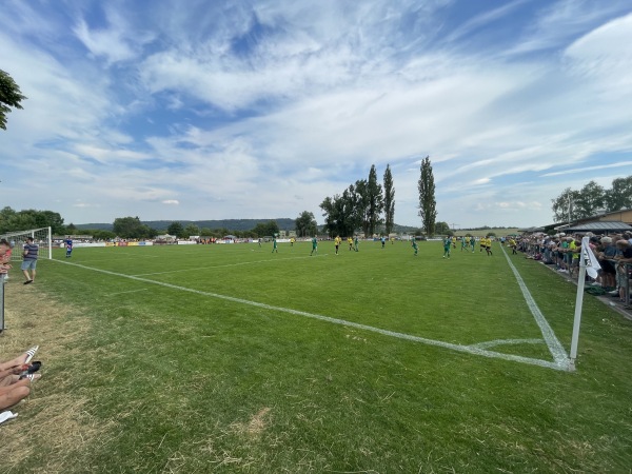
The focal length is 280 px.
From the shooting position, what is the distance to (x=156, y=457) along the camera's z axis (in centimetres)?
266

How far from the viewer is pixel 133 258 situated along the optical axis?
80.6ft

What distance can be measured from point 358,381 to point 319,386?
1.89 feet

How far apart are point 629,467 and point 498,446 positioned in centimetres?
112

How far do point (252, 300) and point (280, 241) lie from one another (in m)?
63.8

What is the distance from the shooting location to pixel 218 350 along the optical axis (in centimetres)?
507

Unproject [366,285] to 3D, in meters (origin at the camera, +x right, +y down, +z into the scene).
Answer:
(2.06, 2.02, 11.38)

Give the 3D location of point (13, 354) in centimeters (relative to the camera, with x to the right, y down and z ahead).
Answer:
(-557, 216, 509)

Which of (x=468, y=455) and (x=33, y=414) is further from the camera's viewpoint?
(x=33, y=414)

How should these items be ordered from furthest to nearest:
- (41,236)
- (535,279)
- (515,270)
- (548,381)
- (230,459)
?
(41,236) → (515,270) → (535,279) → (548,381) → (230,459)

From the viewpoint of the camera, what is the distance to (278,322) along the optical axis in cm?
662

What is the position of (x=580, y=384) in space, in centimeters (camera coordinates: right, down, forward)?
(376, 210, 392)

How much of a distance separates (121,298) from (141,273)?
6.56m

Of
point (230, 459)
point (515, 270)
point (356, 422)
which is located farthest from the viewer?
point (515, 270)

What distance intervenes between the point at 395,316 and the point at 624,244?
7921 millimetres

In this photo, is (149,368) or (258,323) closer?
(149,368)

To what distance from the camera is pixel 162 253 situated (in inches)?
1267

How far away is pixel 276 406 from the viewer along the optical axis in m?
3.42

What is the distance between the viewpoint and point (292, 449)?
275cm

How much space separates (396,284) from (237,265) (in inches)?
435

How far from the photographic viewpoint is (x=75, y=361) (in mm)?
4691

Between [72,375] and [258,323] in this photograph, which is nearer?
[72,375]

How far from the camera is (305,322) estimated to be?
21.7 ft
